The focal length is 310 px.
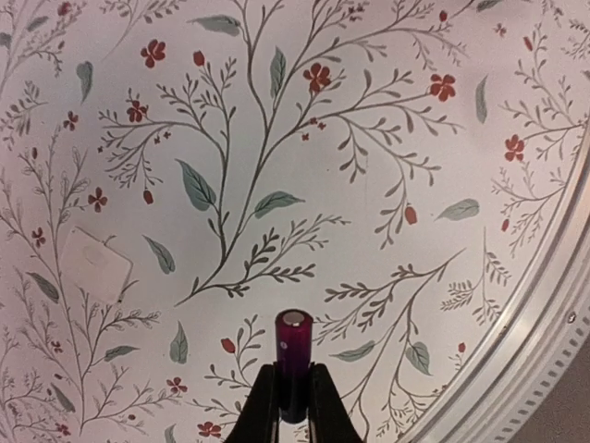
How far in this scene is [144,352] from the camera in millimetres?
182

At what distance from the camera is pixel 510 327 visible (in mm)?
184

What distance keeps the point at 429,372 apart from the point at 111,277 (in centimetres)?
21.8

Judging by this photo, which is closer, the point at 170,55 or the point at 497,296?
the point at 170,55

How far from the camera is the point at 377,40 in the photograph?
15.3 centimetres

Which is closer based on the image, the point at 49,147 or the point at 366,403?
the point at 49,147

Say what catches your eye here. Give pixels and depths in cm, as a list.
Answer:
- floral tabletop (387, 119): 16.1 cm
- battery (294, 354): 8.1 cm

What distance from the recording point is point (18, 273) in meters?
0.172

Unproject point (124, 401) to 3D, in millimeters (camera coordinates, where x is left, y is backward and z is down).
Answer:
(129, -189, 138)

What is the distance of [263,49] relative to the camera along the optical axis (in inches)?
6.03

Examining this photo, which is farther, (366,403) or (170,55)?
(366,403)

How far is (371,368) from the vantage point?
18.5 centimetres

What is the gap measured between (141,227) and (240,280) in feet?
0.217

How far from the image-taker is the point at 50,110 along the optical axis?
15.4 cm

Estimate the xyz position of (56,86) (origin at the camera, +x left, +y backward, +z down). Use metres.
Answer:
(0.155, -0.152, -0.087)

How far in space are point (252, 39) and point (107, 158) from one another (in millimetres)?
108

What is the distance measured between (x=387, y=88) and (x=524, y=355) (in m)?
0.225

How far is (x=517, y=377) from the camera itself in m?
0.192
